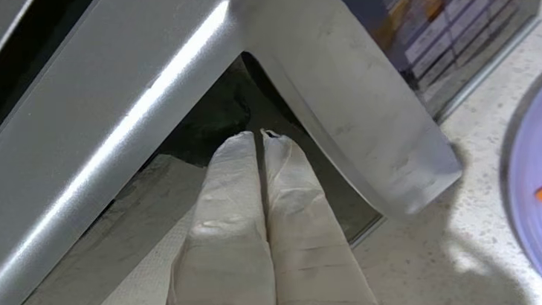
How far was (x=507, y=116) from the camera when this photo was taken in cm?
31.3

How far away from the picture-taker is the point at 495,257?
0.999ft

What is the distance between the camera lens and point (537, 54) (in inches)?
12.23

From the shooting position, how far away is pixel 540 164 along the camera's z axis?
11.83 inches

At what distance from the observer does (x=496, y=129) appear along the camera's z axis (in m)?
0.314

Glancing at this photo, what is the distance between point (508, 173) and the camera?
0.308 meters

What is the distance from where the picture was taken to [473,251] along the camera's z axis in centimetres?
31.0

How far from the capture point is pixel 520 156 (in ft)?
0.999
